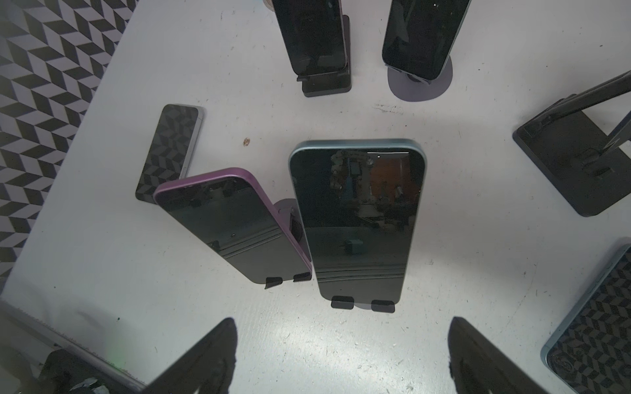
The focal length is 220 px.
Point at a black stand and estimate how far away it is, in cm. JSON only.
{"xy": [577, 156], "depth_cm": 23.1}
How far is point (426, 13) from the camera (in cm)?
20.2
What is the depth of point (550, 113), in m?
0.228
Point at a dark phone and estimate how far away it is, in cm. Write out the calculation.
Pixel: (310, 19)
Opposite edges: (283, 38), (342, 32)
Apparent size = sqrt((342 - 283)**2 + (38 - 32)**2) = 59 px
Actual size ~ 6.8 cm
Distance from the camera = focal length * actual size / apparent size = 220 * 6.8 / 59 = 25.4 cm
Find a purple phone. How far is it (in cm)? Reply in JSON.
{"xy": [220, 204], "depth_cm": 15.0}
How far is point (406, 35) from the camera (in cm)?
22.2
